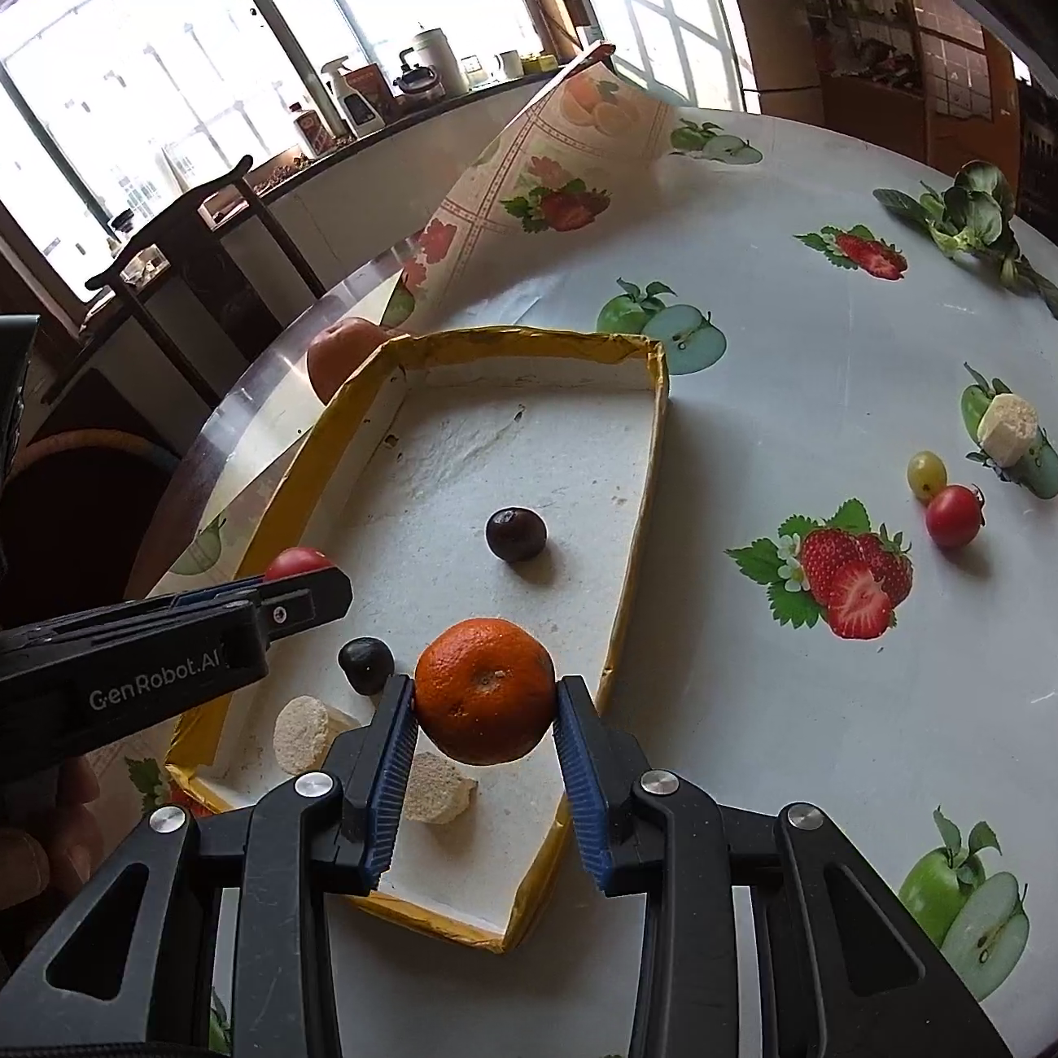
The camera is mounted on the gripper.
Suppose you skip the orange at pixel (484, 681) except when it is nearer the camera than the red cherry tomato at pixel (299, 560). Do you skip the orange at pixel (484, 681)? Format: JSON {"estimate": "no"}
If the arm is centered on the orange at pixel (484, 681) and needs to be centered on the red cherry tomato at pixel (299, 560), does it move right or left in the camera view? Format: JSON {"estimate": "left"}
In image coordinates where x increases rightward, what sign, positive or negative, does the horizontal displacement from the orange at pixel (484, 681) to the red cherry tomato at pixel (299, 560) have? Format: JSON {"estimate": "negative"}
